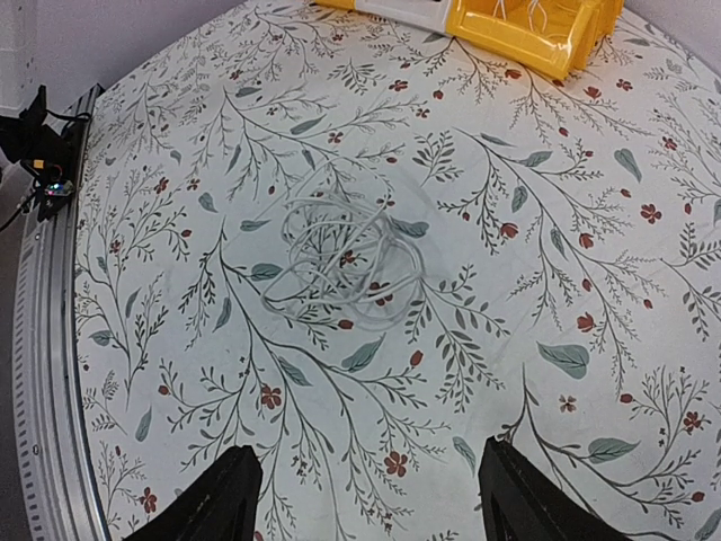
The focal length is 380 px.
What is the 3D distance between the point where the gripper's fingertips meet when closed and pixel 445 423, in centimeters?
12.0

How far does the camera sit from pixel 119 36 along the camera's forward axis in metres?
0.499

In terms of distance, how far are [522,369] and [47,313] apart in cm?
44.9

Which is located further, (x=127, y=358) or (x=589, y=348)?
(x=127, y=358)

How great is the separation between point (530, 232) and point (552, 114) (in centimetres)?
11.7

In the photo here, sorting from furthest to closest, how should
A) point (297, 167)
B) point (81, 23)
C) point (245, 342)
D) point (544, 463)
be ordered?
point (81, 23)
point (297, 167)
point (245, 342)
point (544, 463)

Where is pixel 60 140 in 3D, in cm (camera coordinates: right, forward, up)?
(-42.5, 40.4, 18.0)

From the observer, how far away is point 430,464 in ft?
0.627

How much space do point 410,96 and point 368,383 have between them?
0.239 metres

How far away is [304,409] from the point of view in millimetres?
221

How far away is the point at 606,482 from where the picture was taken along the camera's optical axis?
0.526ft

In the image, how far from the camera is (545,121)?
0.268 meters

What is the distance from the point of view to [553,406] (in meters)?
0.187

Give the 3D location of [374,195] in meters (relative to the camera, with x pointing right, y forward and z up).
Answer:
(0.009, 0.274, 0.052)

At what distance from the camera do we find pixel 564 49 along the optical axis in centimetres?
23.9

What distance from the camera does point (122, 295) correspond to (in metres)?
0.297

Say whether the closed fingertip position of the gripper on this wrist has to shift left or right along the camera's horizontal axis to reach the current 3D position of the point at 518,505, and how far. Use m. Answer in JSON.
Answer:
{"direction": "right", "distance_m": 0.033}

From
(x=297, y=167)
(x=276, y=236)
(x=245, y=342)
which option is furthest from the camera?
(x=297, y=167)

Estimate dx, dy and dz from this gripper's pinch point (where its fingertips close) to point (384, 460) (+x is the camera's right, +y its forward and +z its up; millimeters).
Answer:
(11, 105, -56)

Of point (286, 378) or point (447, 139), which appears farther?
point (447, 139)

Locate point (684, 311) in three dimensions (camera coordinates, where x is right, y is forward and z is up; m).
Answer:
(0.206, 0.184, -0.028)

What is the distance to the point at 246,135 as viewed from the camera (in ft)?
1.116

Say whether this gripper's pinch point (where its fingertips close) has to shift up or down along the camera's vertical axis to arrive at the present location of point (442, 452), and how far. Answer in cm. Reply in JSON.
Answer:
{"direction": "down", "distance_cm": 5.0}

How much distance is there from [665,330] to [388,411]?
18.0 centimetres

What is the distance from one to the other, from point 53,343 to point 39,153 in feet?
0.847

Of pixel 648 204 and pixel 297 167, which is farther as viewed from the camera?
pixel 297 167

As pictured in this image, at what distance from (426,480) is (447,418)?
0.037 meters
